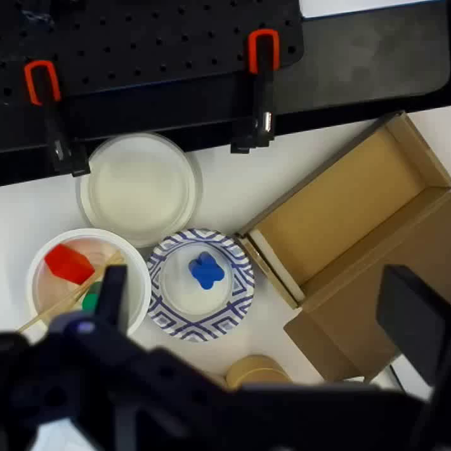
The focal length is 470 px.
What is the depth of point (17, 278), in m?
0.64
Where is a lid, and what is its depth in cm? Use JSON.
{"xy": [139, 184], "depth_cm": 63.6}
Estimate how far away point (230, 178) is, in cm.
64.2
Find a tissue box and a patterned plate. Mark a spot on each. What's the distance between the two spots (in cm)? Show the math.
Tissue box: at (373, 214), depth: about 65.1 cm
Patterned plate: at (199, 328), depth: about 63.5 cm
Difference across the image: about 29.1 cm
Depth difference = 65.1 - 63.5 = 1.6 cm
Straight-line distance = sqrt(difference across the image^2 + depth difference^2) = sqrt(29.1^2 + 1.6^2) = 29.1 cm
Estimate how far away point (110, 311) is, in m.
0.13
